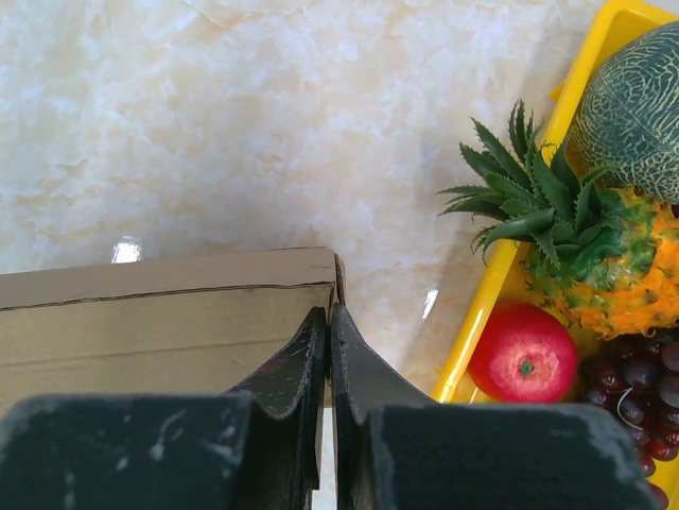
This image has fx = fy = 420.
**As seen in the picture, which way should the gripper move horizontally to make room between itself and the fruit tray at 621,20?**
Left.

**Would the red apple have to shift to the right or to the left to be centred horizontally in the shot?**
Left.

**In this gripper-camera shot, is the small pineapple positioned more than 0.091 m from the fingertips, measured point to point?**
Yes.

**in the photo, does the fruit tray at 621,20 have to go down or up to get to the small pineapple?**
Down.

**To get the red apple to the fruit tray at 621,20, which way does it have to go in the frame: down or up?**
Up.

